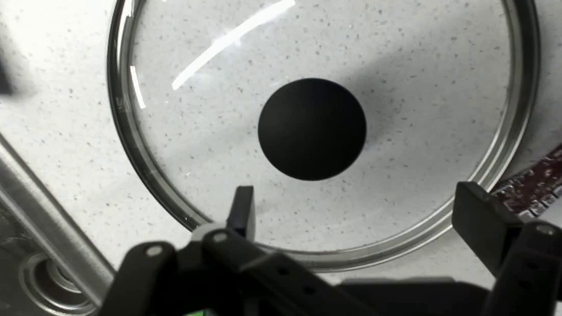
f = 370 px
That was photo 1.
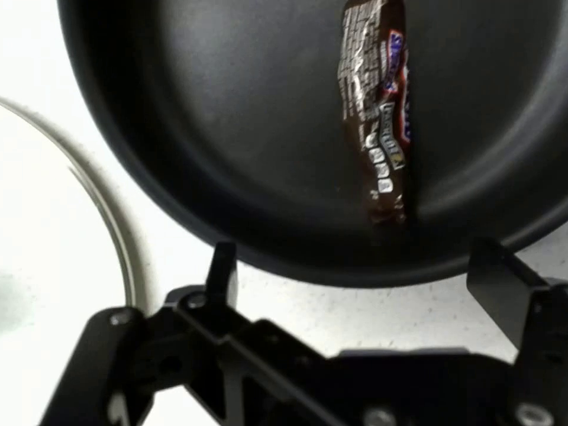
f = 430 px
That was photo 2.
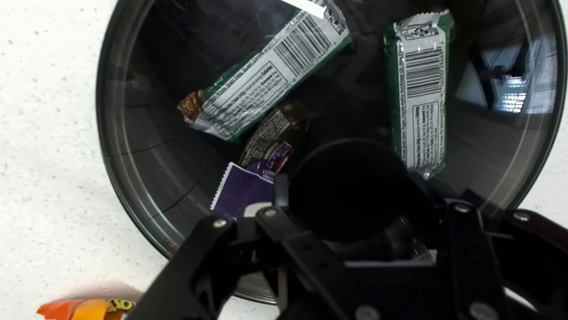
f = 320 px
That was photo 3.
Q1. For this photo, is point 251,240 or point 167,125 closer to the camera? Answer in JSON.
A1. {"answer": "point 251,240"}

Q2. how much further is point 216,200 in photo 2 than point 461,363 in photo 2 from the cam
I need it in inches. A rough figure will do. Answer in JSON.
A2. {"answer_in": 6}

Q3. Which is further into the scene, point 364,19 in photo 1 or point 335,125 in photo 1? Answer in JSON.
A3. {"answer": "point 364,19 in photo 1"}

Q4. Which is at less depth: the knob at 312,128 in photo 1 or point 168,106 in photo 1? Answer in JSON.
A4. {"answer": "knob at 312,128 in photo 1"}

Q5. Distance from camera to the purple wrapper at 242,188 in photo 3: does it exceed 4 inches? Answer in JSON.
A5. {"answer": true}

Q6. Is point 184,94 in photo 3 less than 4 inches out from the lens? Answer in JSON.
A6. {"answer": false}

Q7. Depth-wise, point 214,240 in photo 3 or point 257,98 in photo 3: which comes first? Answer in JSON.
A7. {"answer": "point 214,240 in photo 3"}

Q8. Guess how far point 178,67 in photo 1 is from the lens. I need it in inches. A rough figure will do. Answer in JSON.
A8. {"answer_in": 10}

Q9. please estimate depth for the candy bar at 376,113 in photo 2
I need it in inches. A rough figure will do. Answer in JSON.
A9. {"answer_in": 9}

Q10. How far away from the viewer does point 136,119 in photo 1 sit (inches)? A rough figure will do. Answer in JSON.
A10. {"answer_in": 11}

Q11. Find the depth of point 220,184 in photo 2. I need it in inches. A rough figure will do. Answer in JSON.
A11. {"answer_in": 10}

